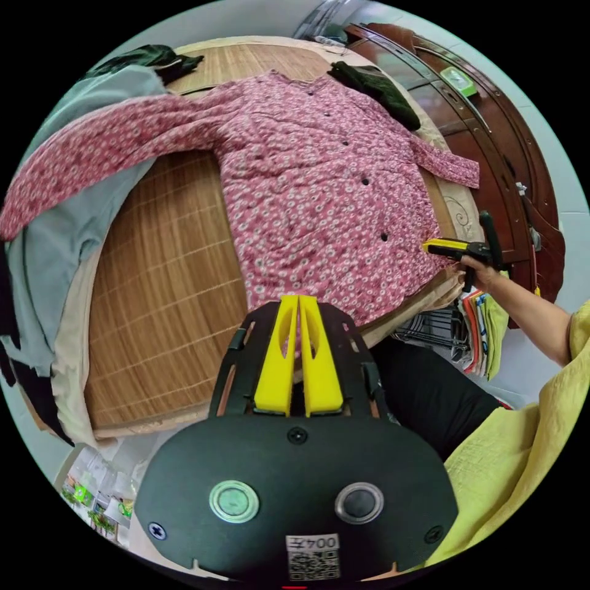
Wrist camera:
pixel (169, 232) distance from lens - 23.8cm
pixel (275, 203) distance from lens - 25.5cm
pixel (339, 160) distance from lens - 28.5cm
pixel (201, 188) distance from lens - 24.7cm
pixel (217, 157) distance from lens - 23.3cm
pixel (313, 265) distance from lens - 28.1cm
